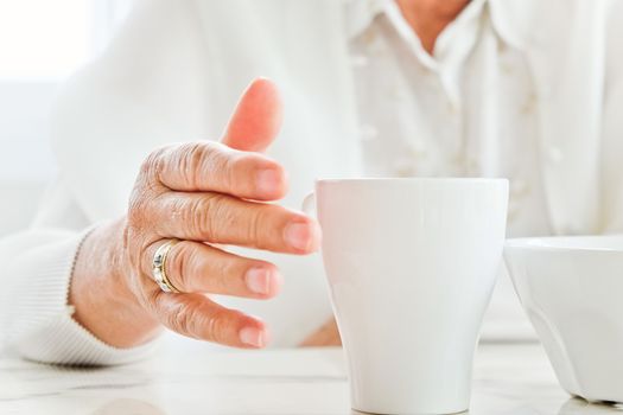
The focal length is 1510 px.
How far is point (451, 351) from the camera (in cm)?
63.8
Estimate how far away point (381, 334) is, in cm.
63.2
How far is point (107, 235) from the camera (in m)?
0.824
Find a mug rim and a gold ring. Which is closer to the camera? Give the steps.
Mug rim: pixel (413, 179), depth: about 61.0 cm
Gold ring: pixel (163, 267), depth: about 70.3 cm
Depths: 61.0 < 70.3
Closer to the camera: mug rim
